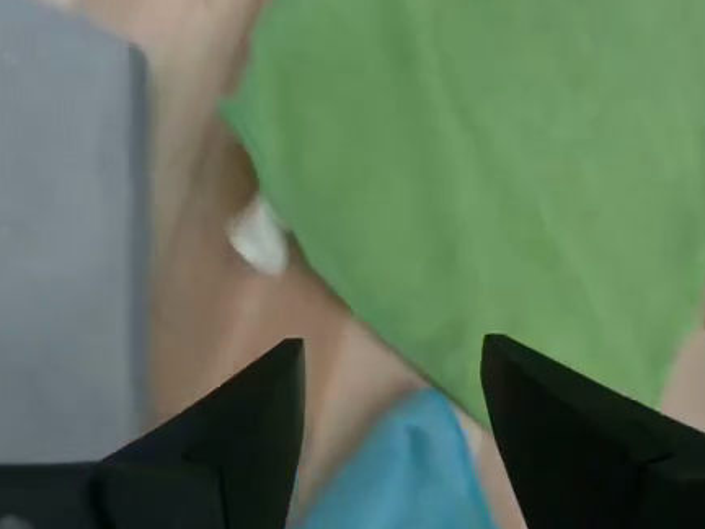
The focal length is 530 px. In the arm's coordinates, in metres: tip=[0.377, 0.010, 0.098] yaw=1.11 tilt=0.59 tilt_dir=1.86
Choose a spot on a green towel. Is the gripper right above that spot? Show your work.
Green towel: at (506, 123)
Going straight down, the gripper lands at: (254, 329)
Gap right in the picture ≈ 0.122 m
Gap up in the picture ≈ 0.094 m
Picture right, in the arm's axes = (cos(yaw), sin(yaw)) = (cos(1.11), sin(1.11)) = (0.445, 0.896)
Picture up, in the arm's axes = (-sin(yaw), cos(yaw)) = (-0.896, 0.445)
Move = gap right * picture right + gap up * picture up = 0.122 * (0.445, 0.896) + 0.094 * (-0.896, 0.445) = (-0.030, 0.151) m
Goal = tip + move = (0.377, 0.010) + (-0.030, 0.151) = (0.347, 0.161) m
Distance to move = sqrt((-0.030)^2 + 0.151^2) = 0.154 m
Lined up (within 0.02 m)? 0.154 >= 0.02, so no
